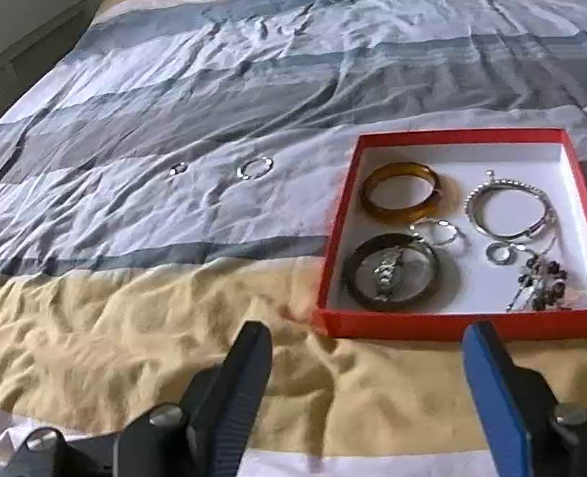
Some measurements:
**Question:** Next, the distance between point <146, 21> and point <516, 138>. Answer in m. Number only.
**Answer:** 1.261

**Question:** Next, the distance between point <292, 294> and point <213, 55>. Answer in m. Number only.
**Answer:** 0.638

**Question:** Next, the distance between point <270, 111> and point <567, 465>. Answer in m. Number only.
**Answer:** 0.568

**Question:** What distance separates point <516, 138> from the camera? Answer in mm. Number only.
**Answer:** 375

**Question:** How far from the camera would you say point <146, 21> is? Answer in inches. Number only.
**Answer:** 48.8

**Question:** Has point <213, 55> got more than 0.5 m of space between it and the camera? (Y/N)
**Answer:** Y.

